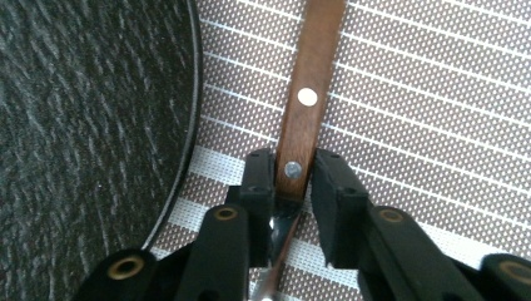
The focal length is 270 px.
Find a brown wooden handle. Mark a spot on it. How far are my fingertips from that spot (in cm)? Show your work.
Where the fingertips would meet: at (286, 166), depth ≈ 11.2 cm
Brown wooden handle: at (319, 34), depth ≈ 8.8 cm
Ahead = object depth - fingertip depth = 8.8 - 11.2 = -2.4 cm
Right of the fingertips ≈ 0.9 cm
Down from the fingertips ≈ -4.4 cm
Straight-line distance = sqrt(ahead^2 + right^2 + down^2) = sqrt((-2.4)^2 + 0.9^2 + (-4.4)^2) = 5.1 cm
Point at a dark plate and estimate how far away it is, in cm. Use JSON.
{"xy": [100, 59], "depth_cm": 10.7}
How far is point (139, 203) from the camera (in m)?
0.097
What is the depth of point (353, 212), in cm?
7.0
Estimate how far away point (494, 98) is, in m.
0.111
